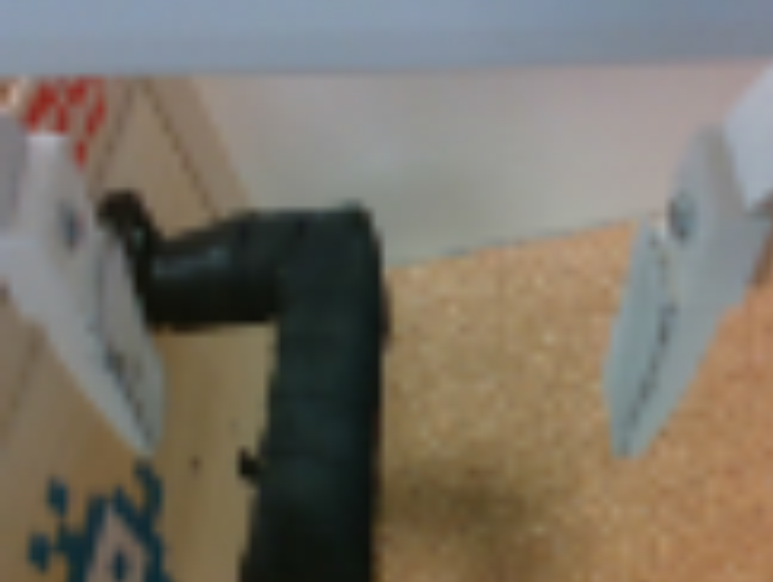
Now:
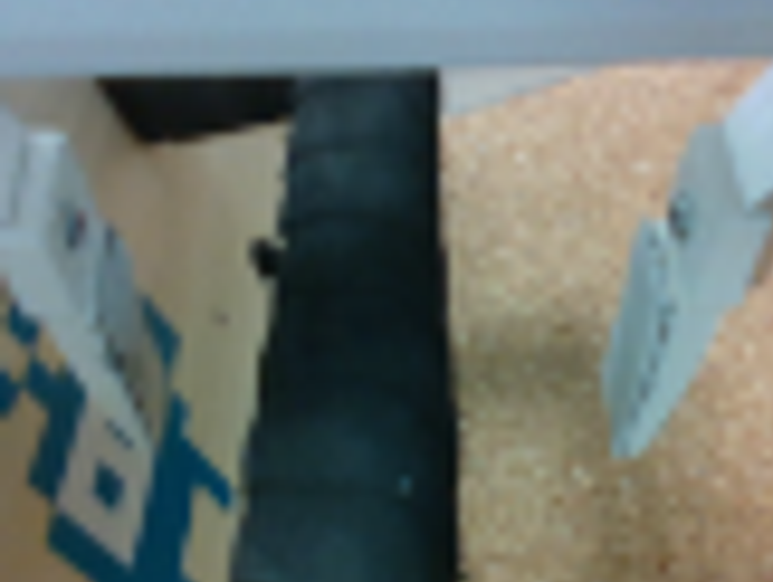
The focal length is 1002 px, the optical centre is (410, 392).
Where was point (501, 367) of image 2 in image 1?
[420, 501]
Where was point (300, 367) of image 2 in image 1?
[272, 581]
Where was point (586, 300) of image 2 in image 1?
[495, 452]
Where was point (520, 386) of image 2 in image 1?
[434, 520]
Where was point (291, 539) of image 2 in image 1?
out of view
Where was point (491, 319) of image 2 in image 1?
[415, 457]
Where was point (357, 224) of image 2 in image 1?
[319, 468]
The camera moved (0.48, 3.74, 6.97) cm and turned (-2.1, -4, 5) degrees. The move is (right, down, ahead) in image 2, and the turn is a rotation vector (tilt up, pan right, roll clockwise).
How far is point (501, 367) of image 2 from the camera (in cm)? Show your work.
Match in image 1: (420, 501)
Lens distortion: small
Corrected for the turn = (420, 501) rotated by (2.1, 4, -5) degrees = (498, 460)
Shift in y = 460 - 367 = 93 px
Pixels from centre = 460 - 392 = 68 px
Depth = (focal length * move down - pixels from centre * move ahead) / shift = (1002 * 3.74 - 68 * 6.97) / 93 = (3747.48 - 473.96) / 93 = 3273.52 / 93 = 35.2 cm
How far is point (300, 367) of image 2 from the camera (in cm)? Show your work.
Match in image 1: (272, 581)
Lens distortion: small
Corrected for the turn = (272, 581) rotated by (2.1, 4, -5) degrees = (358, 550)
Shift in y = 550 - 367 = 183 px
Pixels from centre = 550 - 392 = 158 px
Depth = (focal length * move down - pixels from centre * move ahead) / shift = (1002 * 3.74 - 158 * 6.97) / 183 = (3747.48 - 1101.26) / 183 = 2646.22 / 183 = 14.5 cm
